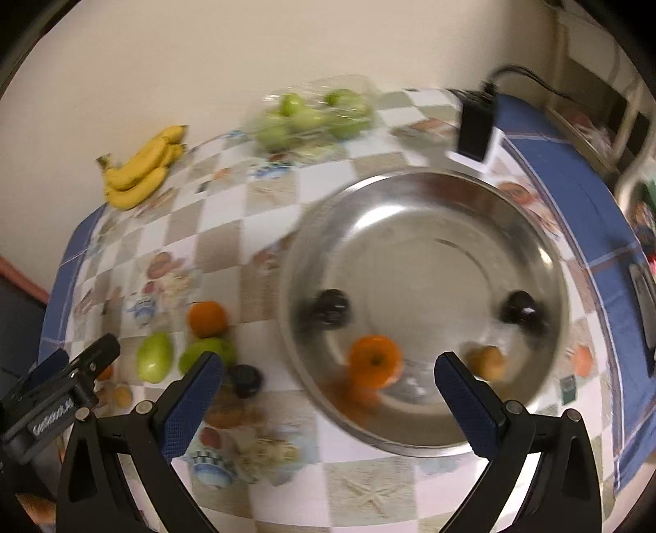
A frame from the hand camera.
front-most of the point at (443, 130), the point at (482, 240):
The point at (482, 240)
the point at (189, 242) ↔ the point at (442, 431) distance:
32.0 cm
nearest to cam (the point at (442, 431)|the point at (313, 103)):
The point at (442, 431)
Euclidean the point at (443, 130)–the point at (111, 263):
55.9 cm
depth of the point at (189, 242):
27.5 cm
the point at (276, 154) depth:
31.1 cm
